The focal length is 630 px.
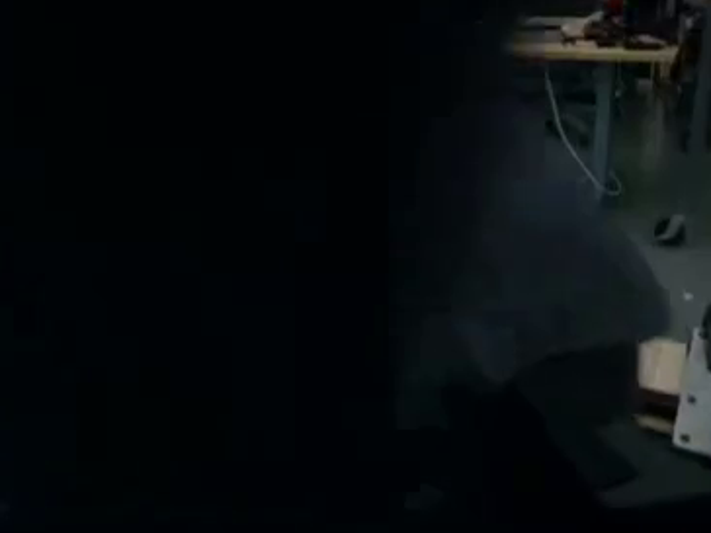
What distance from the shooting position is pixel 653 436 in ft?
1.912

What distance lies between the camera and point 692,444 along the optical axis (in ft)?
1.812

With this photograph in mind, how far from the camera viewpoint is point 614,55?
2142 mm

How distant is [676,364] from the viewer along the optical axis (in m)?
0.659

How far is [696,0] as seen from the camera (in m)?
1.973

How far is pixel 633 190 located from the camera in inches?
105.17

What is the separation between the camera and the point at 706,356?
2.061 ft
